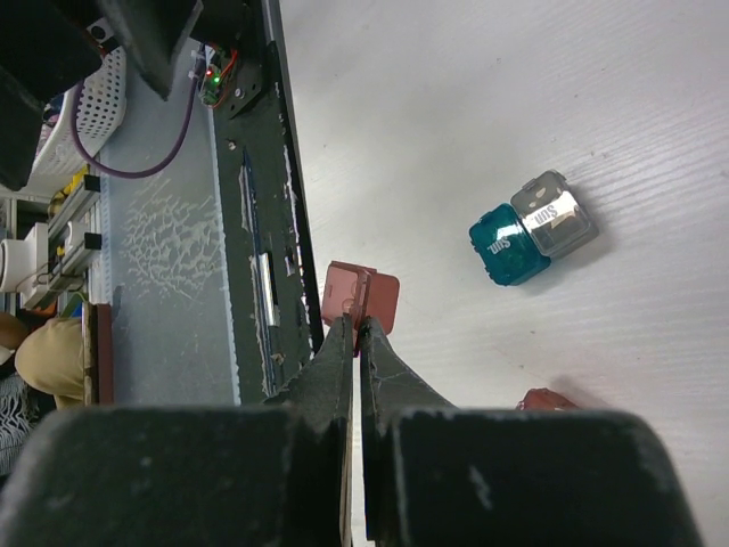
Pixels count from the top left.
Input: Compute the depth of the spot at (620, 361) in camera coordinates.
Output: about 217 mm
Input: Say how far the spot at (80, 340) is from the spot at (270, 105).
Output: about 469 mm
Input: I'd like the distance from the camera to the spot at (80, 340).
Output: about 646 mm
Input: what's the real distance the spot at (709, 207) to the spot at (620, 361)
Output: about 80 mm
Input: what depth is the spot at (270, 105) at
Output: about 432 mm
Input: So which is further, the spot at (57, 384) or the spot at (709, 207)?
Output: the spot at (57, 384)
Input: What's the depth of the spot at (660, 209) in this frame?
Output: about 209 mm
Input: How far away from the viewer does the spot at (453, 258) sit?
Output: about 285 mm
